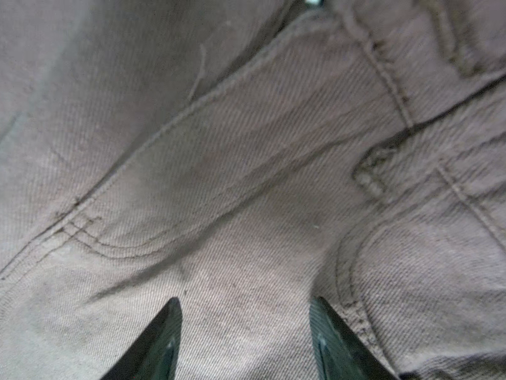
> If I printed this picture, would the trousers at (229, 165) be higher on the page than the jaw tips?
Yes.
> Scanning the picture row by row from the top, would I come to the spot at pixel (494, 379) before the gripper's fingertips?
No.
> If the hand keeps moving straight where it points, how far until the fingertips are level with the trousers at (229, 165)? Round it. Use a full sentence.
The forward distance from the fingertips along the gripper's pointing direction to the trousers at (229, 165) is 1 inch.
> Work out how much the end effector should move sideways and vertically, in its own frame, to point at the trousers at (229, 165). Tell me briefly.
Go 0.5 centimetres left and 5.5 centimetres up.
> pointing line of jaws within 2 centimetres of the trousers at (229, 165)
No
